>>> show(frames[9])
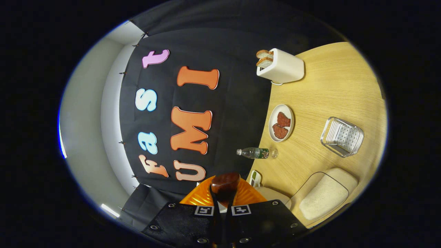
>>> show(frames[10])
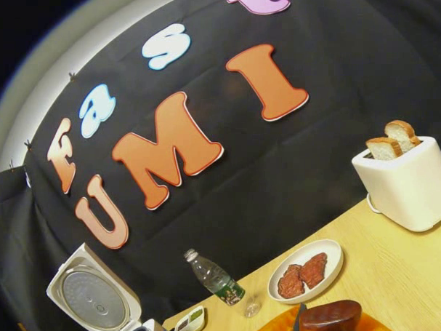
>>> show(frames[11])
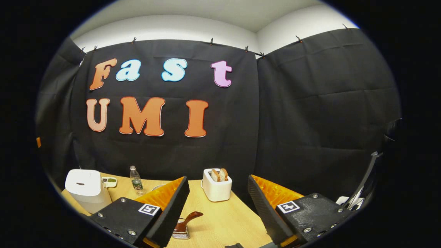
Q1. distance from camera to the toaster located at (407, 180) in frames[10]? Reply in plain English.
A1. 10.2 inches, roughly.

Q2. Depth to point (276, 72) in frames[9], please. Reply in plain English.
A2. The camera is 13.5 inches from point (276, 72) in frames[9].

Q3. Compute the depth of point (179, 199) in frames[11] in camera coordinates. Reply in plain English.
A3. Around 3.9 inches.

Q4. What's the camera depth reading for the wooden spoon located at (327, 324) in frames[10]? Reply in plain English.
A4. Roughly 2.7 inches from the viewpoint.

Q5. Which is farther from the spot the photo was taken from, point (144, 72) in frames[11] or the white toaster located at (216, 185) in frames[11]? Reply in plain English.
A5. Point (144, 72) in frames[11], it's more distant.

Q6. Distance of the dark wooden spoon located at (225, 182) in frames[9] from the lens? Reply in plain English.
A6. That's 3.5 inches.

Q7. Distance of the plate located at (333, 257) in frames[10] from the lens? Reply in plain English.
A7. Roughly 15.7 inches from the viewpoint.

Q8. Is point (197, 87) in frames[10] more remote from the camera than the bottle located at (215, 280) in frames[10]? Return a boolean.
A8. True

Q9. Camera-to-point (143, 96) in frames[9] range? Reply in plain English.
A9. About 27.3 inches from the camera.

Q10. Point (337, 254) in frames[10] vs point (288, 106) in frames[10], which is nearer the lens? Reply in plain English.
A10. Going with point (337, 254) in frames[10].

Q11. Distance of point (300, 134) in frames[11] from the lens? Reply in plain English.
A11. I'd estimate 27.6 inches.

